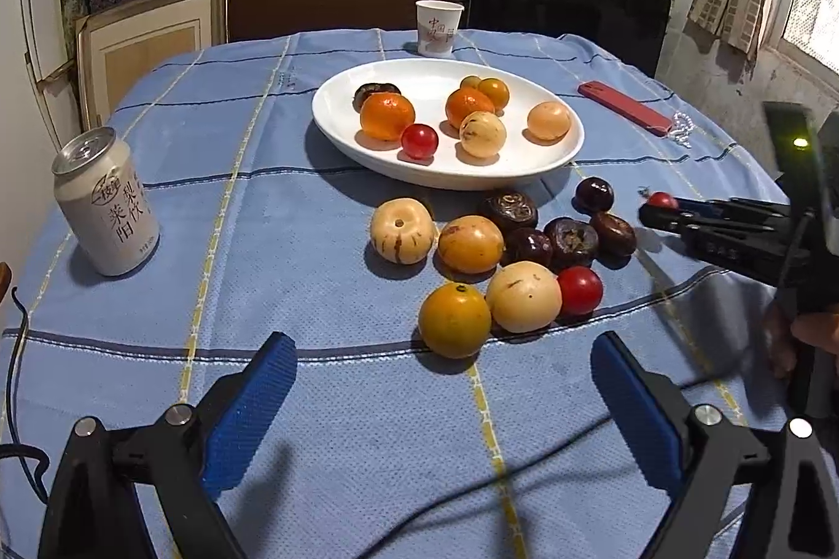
How wide is the yellow-orange fruit from the gripper's point of view?
(A) 3.1 inches
(B) 1.4 inches
(C) 6.7 inches
=> B
